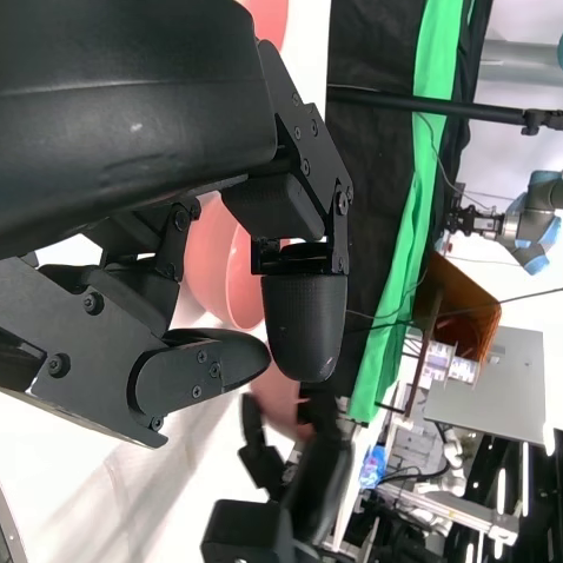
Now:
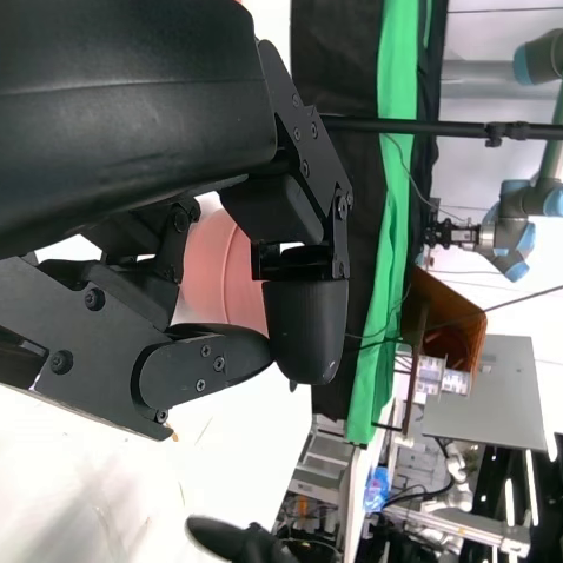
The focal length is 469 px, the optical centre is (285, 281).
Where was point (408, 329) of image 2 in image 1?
[420, 313]
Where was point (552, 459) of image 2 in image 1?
[549, 454]
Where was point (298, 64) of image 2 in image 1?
[336, 32]
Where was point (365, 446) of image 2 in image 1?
[366, 425]
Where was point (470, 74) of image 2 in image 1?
[511, 56]
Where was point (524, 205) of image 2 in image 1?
[552, 198]
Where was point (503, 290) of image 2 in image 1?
[521, 282]
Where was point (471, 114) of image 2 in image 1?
[508, 99]
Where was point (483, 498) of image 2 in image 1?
[475, 485]
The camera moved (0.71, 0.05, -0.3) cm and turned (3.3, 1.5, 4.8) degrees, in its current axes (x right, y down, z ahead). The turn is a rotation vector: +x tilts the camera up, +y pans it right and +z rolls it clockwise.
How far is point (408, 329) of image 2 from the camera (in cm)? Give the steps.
Same point in image 1: (420, 313)
Lens distortion: small
With the camera's turn undone = (420, 313) rotated by (-3.3, -1.5, -4.8) degrees = (411, 329)
Parallax in x = 411 − 408 = 3 px, too small to triangulate
Estimated depth ≈ 122.8 cm
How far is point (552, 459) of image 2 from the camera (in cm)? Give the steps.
Same point in image 1: (549, 454)
Lens distortion: small
With the camera's turn undone = (549, 454) rotated by (-3.3, -1.5, -4.8) degrees = (553, 460)
Parallax in x = 553 − 552 = 1 px, too small to triangulate
Estimated depth ≈ 482.3 cm
